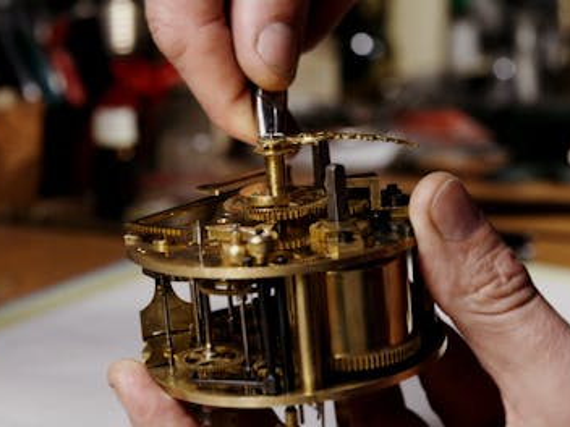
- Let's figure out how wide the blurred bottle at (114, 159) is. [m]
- Approximately 0.037 meters.
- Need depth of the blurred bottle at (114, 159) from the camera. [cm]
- Approximately 145.2 centimeters.
